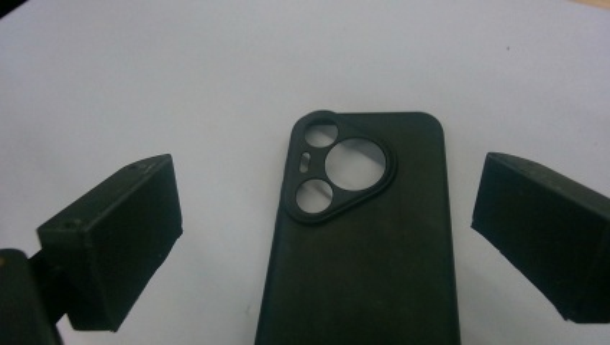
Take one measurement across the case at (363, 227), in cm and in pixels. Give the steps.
Real size ≈ 7.6 cm
Opposite edges: (275, 227), (451, 227)
Size in the image = 451 − 275 = 176 px
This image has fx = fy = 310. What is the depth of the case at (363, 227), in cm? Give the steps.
Depth = focal length × real size / size in the image = 310 × 7.6 / 176 = 13.4 cm
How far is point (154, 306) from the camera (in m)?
0.15
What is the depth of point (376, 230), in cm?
13.4
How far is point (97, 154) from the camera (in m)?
0.20
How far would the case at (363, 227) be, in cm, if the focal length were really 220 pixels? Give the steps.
Depth = focal length × real size / size in the image = 220 × 7.6 / 176 = 9.5 cm
